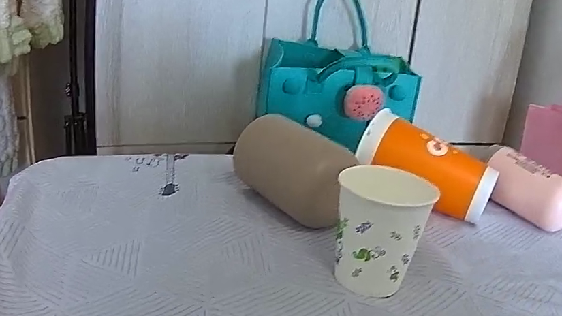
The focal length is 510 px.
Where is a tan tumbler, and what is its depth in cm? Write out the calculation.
Position in the image: (291, 176)
Opposite edges: (273, 206), (313, 131)
Size in the image = sqrt((313 - 273)^2 + (206 - 131)^2) = 85 px
True size: about 7.4 cm
Depth = focal length * true size / size in the image = 510 * 7.4 / 85 = 44.4 cm
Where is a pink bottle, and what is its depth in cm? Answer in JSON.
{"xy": [533, 193], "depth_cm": 49.5}
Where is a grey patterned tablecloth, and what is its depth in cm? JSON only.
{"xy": [179, 280], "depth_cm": 35.3}
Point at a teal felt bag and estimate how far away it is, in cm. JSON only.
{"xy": [341, 88], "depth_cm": 89.8}
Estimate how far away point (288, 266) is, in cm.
38.7
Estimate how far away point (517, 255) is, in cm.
45.2
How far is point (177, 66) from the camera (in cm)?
98.5
